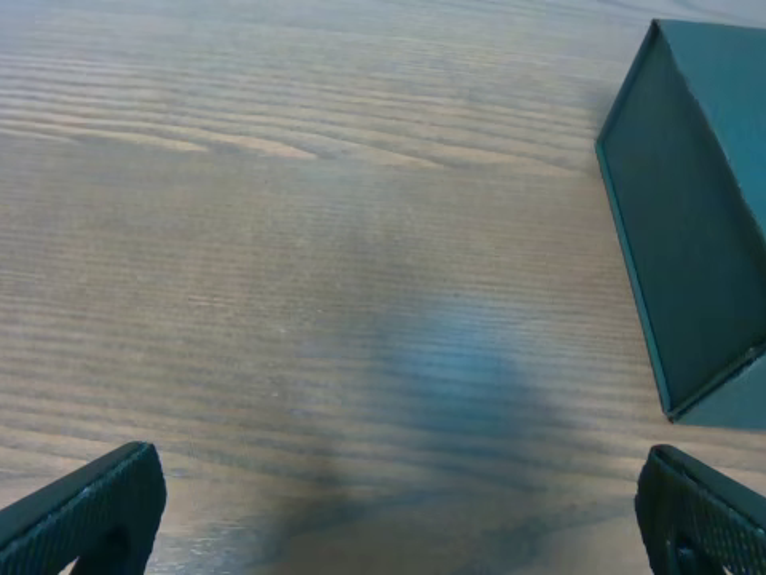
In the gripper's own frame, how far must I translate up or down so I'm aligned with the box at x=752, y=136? 3.6 centimetres up.
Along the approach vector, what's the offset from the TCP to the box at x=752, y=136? 14.1 centimetres.
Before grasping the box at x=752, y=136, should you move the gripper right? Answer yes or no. Yes.
